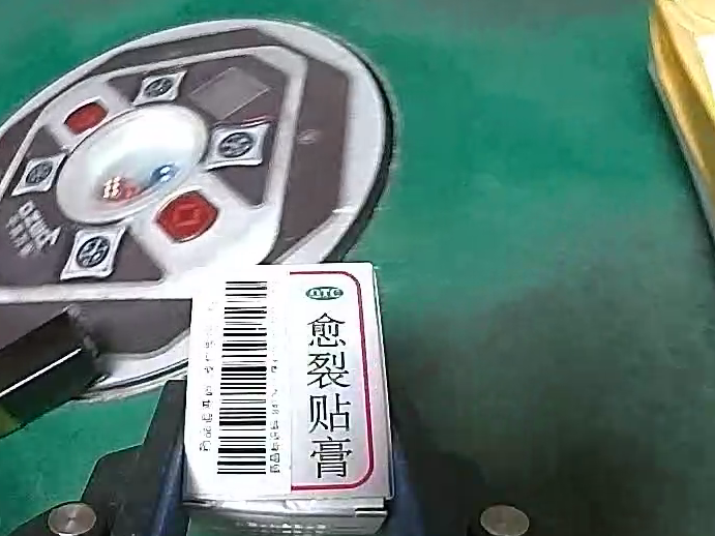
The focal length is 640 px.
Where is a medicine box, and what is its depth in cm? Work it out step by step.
Pixel: (287, 387)
Edge pixels: (186, 402), (387, 398)
Span in the image = √((387 - 186)² + (402 - 398)²) = 201 px
Actual span ≈ 3.3 cm
Depth = focal length × actual span / span in the image = 640 × 3.3 / 201 = 10.5 cm
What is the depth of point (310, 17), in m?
0.273
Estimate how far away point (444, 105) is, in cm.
21.4
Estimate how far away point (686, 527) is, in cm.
11.0
